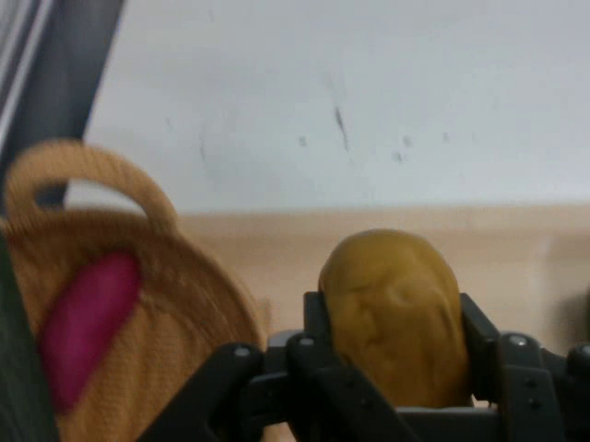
Query: narrower than 110 mm, the magenta sweet potato at (87, 323)? Write 1 for yes and 0 for no.
Result: 1
Query: How far away from the viewer does the wicker basket sit? (in millimetres)
Result: 382
Query: Tell which is farther away: the yellow-brown potato at (395, 313) or the magenta sweet potato at (87, 323).
Result: magenta sweet potato
